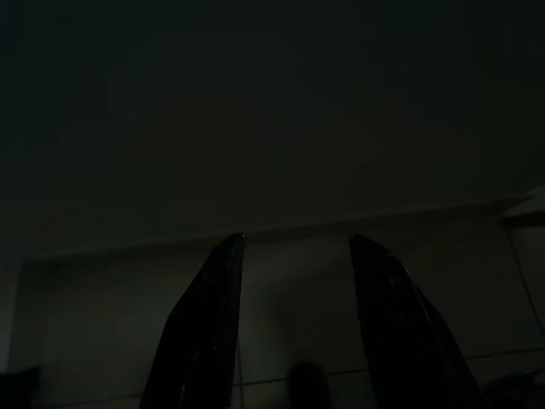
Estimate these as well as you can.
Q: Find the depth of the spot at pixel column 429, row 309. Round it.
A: 7 centimetres
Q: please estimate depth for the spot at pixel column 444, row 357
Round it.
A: 7 centimetres
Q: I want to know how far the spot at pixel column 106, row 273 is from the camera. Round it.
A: 84 centimetres
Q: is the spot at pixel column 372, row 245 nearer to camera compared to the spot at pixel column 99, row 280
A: Yes
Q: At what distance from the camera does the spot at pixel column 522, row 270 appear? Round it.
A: 77 centimetres
